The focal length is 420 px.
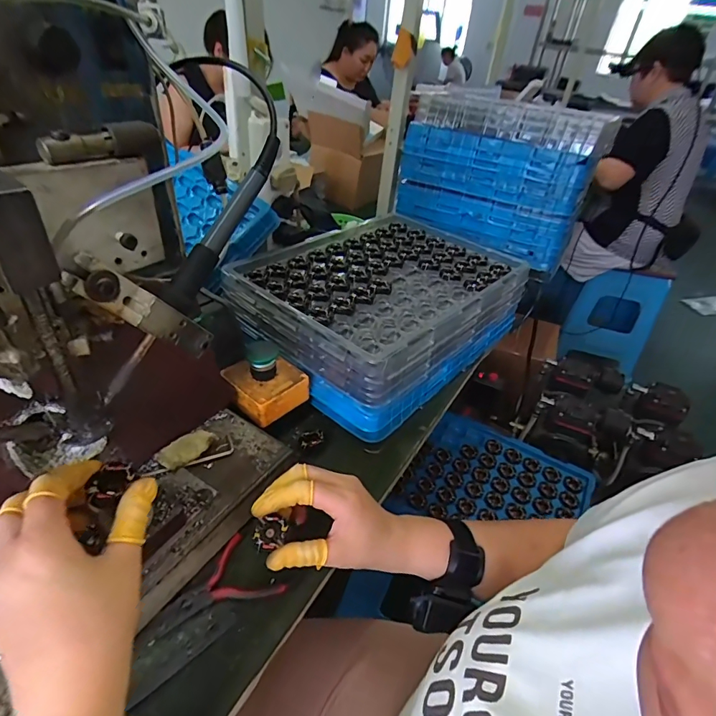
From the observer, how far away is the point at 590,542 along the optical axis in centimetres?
27.8

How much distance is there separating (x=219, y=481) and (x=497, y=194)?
0.766 m

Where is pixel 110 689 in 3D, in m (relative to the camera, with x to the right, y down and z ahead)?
(-0.121, 0.163, 0.206)

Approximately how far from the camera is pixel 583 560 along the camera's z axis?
27.5 centimetres

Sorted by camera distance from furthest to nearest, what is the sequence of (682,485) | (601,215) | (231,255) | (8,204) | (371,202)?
(601,215) → (371,202) → (231,255) → (682,485) → (8,204)

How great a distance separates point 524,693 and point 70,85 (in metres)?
0.426

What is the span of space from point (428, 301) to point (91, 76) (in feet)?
1.318

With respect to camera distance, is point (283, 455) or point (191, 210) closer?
point (191, 210)

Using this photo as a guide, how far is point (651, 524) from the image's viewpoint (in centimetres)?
24.8

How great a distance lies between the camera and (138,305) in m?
0.239

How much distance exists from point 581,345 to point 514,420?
950 millimetres

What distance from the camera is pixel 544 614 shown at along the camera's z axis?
0.256 m

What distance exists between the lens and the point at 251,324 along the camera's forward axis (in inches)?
20.99

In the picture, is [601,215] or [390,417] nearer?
[390,417]

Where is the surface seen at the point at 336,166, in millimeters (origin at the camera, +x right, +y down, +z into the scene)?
(-56, -501, 1098)

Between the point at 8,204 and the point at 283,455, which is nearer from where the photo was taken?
the point at 8,204

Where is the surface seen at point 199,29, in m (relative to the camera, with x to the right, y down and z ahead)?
(-0.204, -0.422, 0.539)

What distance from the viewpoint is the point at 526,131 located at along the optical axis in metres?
0.780

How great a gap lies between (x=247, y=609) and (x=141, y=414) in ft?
0.644

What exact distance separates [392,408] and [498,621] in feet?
0.751

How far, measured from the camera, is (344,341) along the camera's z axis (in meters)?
0.435

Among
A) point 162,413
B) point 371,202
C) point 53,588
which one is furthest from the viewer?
point 371,202

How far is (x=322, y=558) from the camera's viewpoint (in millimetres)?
345
